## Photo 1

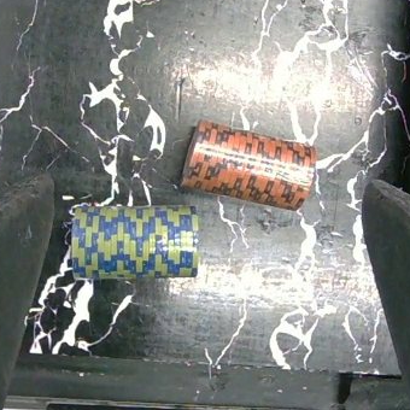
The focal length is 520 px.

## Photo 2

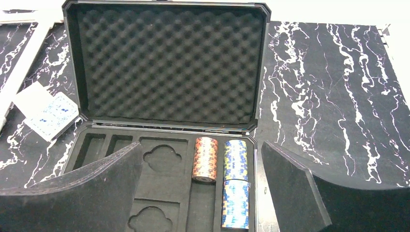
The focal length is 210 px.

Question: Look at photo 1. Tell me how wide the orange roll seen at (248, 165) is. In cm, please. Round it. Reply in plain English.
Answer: Something like 4 centimetres.

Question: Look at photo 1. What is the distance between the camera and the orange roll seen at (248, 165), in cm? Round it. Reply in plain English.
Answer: Maybe 28 centimetres.

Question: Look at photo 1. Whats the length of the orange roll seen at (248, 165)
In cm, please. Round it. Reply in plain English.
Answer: My estimate is 7 centimetres.

